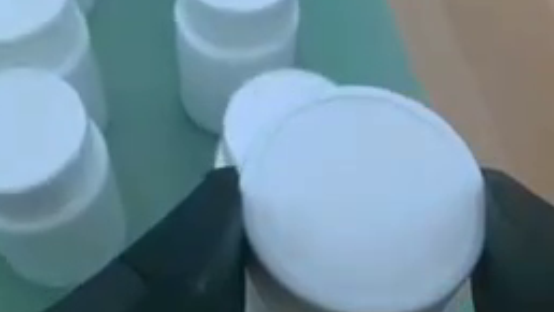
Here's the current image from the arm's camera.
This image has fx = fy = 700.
the seventh pill bottle near x=361, y=205 distance from viewpoint: 9.6 centimeters.
the spot at pixel x=425, y=20 observed depth: 28.9 centimeters.
camera distance difference the spot at pixel x=460, y=117 vs the spot at pixel x=330, y=295: 17.9 centimeters.
larger camera distance the spot at pixel x=110, y=186 or the spot at pixel x=417, y=89: The spot at pixel x=417, y=89.
distance camera to the spot at pixel x=46, y=3: 19.2 centimeters.
